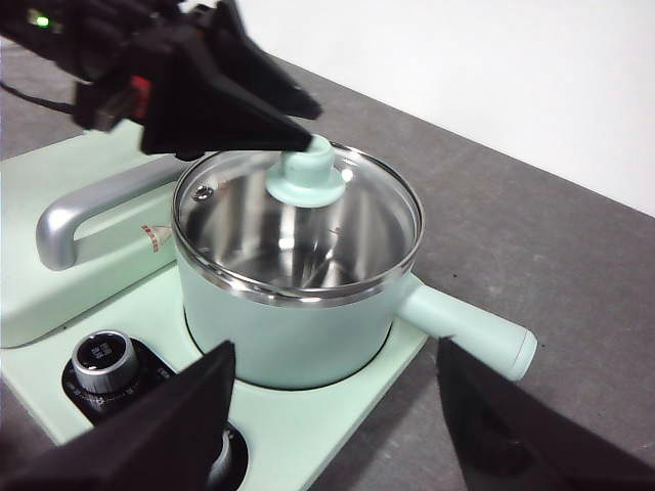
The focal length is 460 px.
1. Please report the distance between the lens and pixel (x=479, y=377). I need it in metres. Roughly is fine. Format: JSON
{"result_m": 0.10}
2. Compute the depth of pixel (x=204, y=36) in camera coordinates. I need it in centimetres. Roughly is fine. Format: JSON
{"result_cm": 26}
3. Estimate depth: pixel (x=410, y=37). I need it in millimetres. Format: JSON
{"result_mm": 722}
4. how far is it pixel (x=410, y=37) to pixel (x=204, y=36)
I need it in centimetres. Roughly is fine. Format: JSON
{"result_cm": 54}
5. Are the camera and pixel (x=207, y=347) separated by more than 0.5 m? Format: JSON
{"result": false}
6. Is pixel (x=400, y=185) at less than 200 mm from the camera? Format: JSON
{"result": false}
